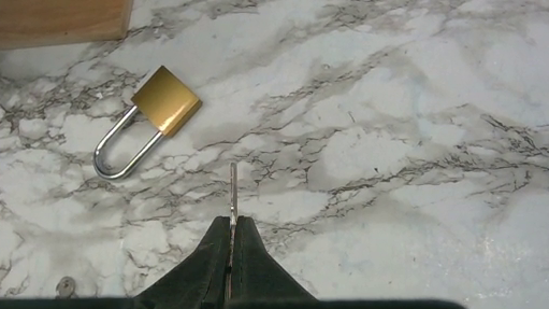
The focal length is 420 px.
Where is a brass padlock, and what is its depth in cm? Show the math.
Location: (165, 100)
Edges: (97, 174), (183, 83)
Size in the image = sqrt((183 - 97)^2 + (174 - 83)^2) = 125 px
Actual size ≈ 11.5 cm
Depth = focal length * actual size / size in the image = 420 * 11.5 / 125 = 38.6 cm
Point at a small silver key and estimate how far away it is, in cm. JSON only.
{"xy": [68, 283], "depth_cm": 37.8}
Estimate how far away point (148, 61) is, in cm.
41.9
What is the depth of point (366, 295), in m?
0.304
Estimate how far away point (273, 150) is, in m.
0.355
